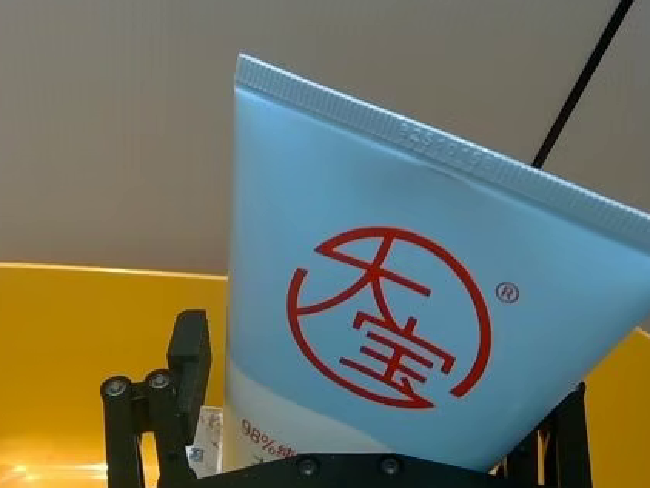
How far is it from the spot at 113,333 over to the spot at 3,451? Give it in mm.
81 mm
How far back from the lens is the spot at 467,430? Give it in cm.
11.8 cm
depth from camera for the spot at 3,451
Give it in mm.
257 mm
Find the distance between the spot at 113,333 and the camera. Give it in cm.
23.3 cm
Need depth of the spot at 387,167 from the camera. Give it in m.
0.091 m
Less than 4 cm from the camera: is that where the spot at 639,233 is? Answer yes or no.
no
